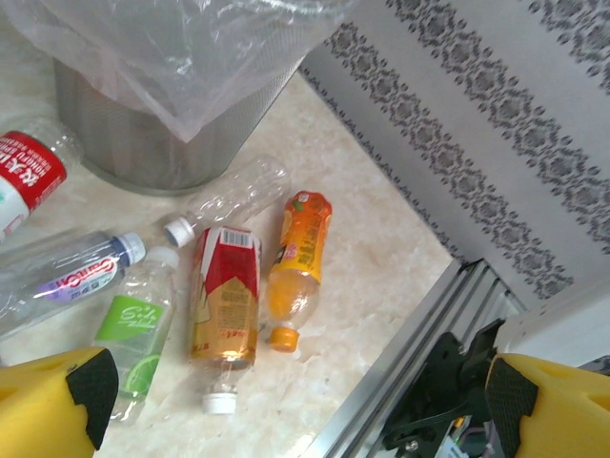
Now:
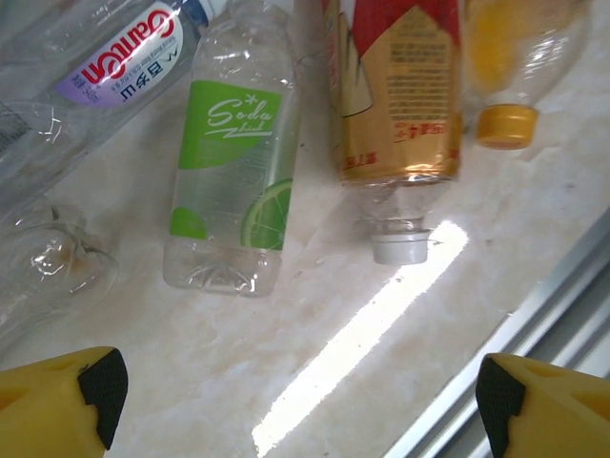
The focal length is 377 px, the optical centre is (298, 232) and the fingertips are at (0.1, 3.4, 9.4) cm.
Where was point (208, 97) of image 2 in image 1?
[123, 304]
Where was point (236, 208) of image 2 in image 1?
[125, 365]
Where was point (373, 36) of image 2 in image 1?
[214, 286]
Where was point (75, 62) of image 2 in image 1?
[53, 276]
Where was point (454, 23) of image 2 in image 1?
[254, 285]
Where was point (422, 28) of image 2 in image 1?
[238, 286]
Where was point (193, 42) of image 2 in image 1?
[119, 275]
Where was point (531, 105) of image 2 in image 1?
[295, 329]
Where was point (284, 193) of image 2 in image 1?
[155, 360]
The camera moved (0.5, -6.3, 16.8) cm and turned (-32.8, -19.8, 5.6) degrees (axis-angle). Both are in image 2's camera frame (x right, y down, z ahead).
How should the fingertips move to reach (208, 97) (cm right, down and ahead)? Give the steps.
Same point in image 1: (123, 304)
Lens distortion: small
Corrected for the turn = (123, 304) rotated by (32.8, 19.8, -5.6) degrees = (259, 92)
Parallax in x = 259 - 208 = 51 px
Pixels from centre = 259 - 298 = -39 px
Depth = (focal length × move right - pixels from centre × move ahead) / parallax = (377 × 0.5 - (-39) × 16.8) / 51 = (188.5 - (-655.2)) / 51 = 843.7 / 51 = 16.5 cm
Right of the camera = (x - centre x) × depth / focal length = (208 - 298) × 16.5 / 377 = -3.9 cm
Down from the camera = (y - centre y) × depth / focal length = (97 - 232) × 16.5 / 377 = -5.9 cm
From the fingertips = (right, down, depth) - fingertips = (-3.9, -5.9, 16.5) - (0.1, 3.4, 9.4) = (-4.0, -9.3, 7.1) cm
Would the fingertips close on that exact spot? no
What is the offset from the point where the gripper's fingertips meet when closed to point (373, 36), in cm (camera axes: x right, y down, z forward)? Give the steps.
Same point in image 1: (214, 286)
Lens distortion: small, but the parallax is too slight for a reliable depth
Depth ≈ 17.4 cm
Right of the camera = (x - centre x) × depth / focal length = (373 - 298) × 17.4 / 377 = 3.5 cm
Down from the camera = (y - centre y) × depth / focal length = (36 - 232) × 17.4 / 377 = -9.0 cm
From the fingertips = (right, down, depth) - fingertips = (3.5, -9.0, 17.4) - (0.1, 3.4, 9.4) = (3.4, -12.4, 8.0) cm
Would the fingertips close on that exact spot? no
